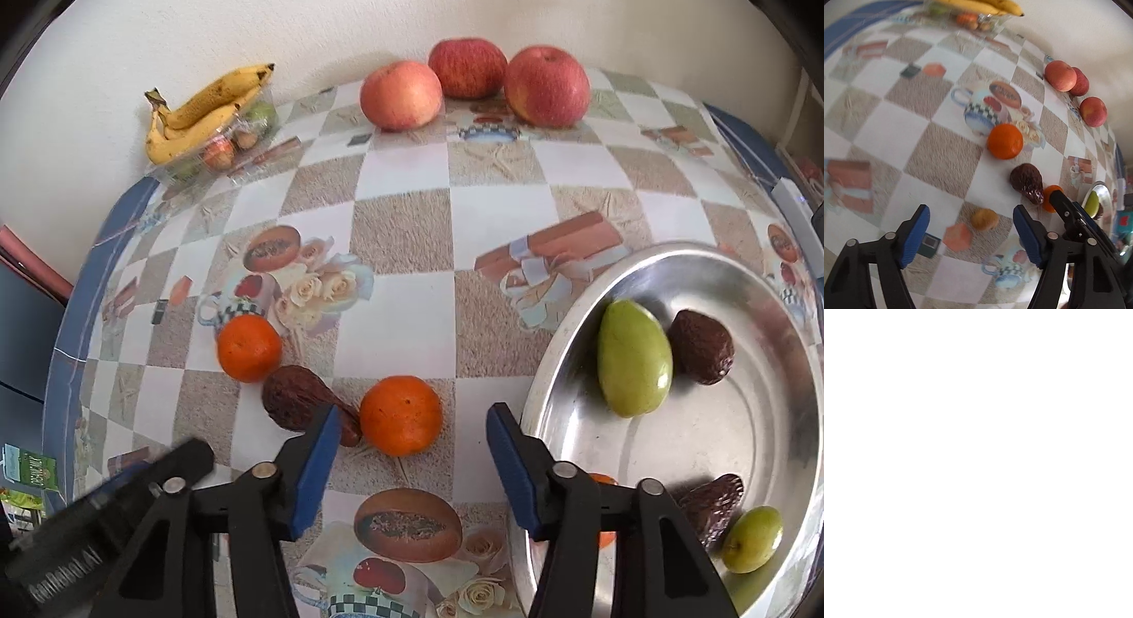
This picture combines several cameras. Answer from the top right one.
How far does the camera sit from the checkered tablecloth at (x=873, y=133) in centimetres?
11.9

Which of these is closer to the viewer: the spot at pixel (x=915, y=92) or the spot at pixel (x=871, y=219)?
spot at pixel (x=871, y=219)

How far does the spot at pixel (x=933, y=115) lie from the point of view of this shot in centimetres?
14.8

The spot at pixel (x=986, y=44) is how far from the camera in centimetres?
21.8

Of the spot at pixel (x=974, y=96) and the spot at pixel (x=936, y=122), is the latter farther from the camera?
No.

